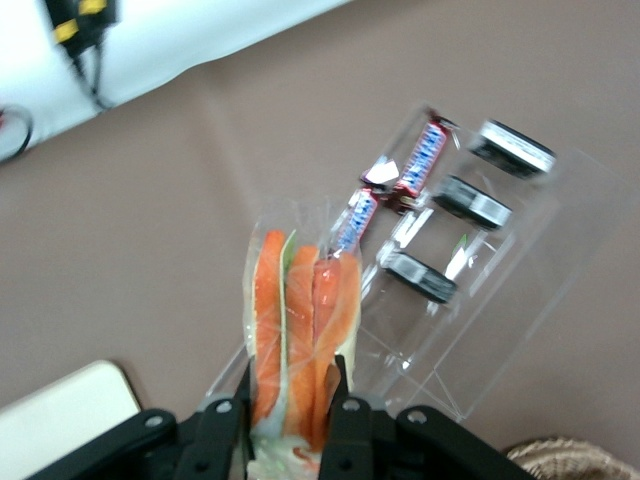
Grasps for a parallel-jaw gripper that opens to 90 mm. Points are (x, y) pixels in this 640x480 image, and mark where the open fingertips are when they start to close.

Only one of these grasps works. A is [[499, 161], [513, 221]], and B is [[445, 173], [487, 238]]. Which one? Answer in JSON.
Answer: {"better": "B", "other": "slips"}

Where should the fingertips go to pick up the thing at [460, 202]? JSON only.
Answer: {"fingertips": [[454, 225], [478, 184]]}

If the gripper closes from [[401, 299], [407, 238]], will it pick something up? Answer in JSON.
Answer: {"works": true}

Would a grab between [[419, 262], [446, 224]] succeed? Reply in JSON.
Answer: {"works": false, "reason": "finger_hits_object"}

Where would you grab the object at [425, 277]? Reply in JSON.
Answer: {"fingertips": [[404, 294], [429, 255]]}

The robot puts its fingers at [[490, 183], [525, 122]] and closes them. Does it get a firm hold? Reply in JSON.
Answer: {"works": true}

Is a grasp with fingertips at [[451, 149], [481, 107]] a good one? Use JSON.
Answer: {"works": false, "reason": "slips"}

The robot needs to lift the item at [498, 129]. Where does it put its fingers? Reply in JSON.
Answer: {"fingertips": [[493, 176], [523, 131]]}

